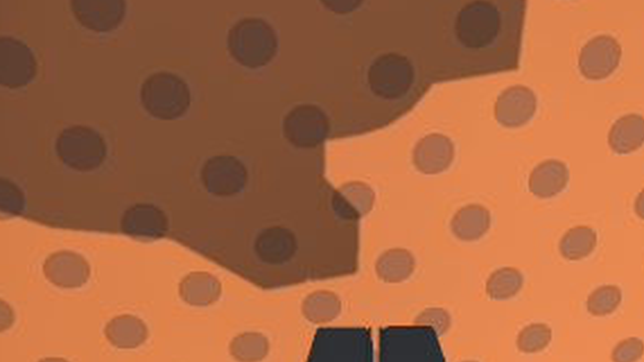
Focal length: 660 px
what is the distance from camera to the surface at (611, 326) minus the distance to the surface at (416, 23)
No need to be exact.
3 cm
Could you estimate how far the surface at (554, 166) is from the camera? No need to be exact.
12 cm
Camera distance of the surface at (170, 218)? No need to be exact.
11 cm
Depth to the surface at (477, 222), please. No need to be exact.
12 cm
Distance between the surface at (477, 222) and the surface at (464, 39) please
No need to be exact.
3 cm
